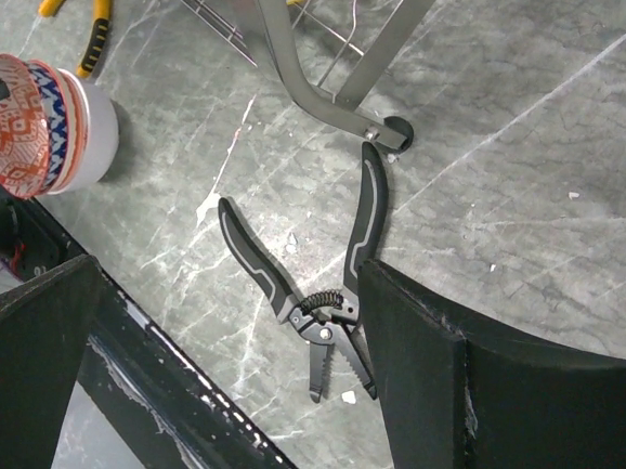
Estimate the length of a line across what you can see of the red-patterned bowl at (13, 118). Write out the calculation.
Real size ≈ 11.8 cm
Edges: (3, 54), (23, 197)
Apparent size = √((23 − 3)² + (197 − 54)²) = 144 px
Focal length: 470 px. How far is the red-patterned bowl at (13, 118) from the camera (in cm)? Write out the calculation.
Distance = focal length × real size / apparent size = 470 × 11.8 / 144 = 38.5 cm
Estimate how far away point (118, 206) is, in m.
0.448
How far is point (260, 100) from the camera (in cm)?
35.3
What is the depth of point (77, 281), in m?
0.130
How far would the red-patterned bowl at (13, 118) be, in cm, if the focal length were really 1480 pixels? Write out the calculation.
Distance = focal length × real size / apparent size = 1480 × 11.8 / 144 = 121.3 cm
